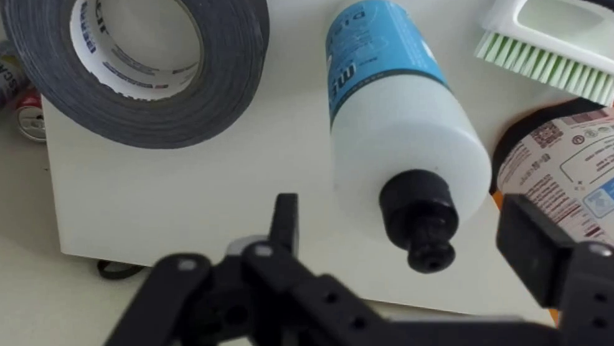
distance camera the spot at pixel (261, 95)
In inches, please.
13.5
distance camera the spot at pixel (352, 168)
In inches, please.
6.8
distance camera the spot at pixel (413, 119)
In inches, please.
6.5
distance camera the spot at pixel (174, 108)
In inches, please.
11.8
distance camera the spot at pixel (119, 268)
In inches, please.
18.7
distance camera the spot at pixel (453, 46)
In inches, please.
12.7
